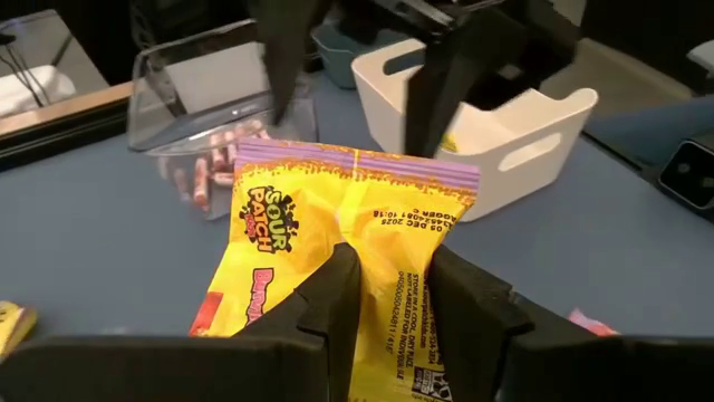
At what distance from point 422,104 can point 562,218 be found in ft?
0.678

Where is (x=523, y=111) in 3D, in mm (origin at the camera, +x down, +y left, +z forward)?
(-89, -156, 343)

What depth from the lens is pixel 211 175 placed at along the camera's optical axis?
1.232 ft

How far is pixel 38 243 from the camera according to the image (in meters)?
0.368

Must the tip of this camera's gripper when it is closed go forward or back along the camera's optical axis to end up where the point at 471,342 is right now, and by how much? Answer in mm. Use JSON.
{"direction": "back", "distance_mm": 37}

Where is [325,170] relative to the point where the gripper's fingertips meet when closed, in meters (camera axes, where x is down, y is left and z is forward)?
(-0.030, 0.021, 0.004)

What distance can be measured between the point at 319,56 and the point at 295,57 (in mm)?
445

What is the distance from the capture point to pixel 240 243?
11.9 cm

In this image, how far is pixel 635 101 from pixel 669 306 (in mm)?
1889

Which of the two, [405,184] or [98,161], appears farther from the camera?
[98,161]

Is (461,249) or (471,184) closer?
(471,184)

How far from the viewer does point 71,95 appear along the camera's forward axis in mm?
1353

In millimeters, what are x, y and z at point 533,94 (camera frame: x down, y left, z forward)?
(-100, -158, 326)

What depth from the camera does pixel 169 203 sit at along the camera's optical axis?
1.253ft

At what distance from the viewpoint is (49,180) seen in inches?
17.54

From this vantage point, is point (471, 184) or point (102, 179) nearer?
point (471, 184)

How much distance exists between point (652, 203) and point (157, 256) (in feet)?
1.417

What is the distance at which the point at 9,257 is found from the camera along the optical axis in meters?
0.359

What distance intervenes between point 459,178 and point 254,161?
6.8 centimetres

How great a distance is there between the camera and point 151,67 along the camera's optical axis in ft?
1.430

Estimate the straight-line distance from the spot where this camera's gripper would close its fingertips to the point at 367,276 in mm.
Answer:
13

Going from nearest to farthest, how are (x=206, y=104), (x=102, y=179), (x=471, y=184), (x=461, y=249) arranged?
(x=471, y=184), (x=461, y=249), (x=102, y=179), (x=206, y=104)

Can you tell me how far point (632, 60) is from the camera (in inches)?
75.22

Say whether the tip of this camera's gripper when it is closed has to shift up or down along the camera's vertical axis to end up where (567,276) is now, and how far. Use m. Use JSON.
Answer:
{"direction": "down", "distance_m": 0.033}

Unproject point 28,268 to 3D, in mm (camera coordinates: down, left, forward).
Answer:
(62, 321, 346)

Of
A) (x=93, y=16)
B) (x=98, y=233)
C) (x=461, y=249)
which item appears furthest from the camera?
(x=93, y=16)

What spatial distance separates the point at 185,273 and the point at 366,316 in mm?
267
